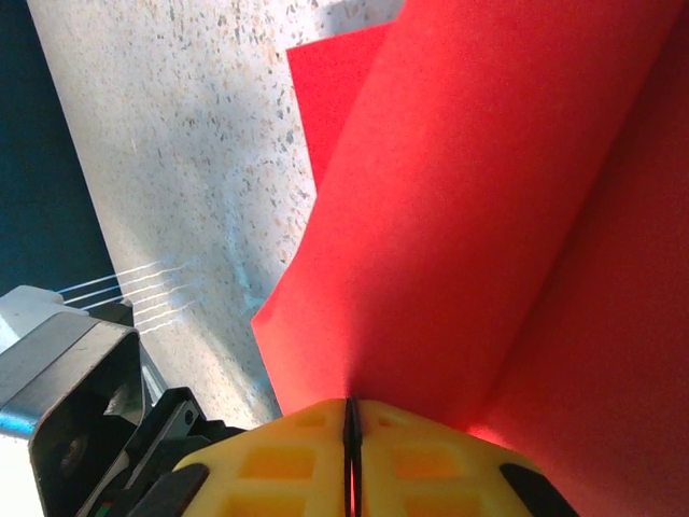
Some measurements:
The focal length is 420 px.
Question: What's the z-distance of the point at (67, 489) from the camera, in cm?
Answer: 10.6 cm.

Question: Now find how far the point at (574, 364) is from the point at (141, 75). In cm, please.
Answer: 22.9 cm.

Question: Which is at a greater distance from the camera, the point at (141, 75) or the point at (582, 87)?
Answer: The point at (141, 75).

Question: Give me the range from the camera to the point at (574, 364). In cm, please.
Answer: 7.0 cm.

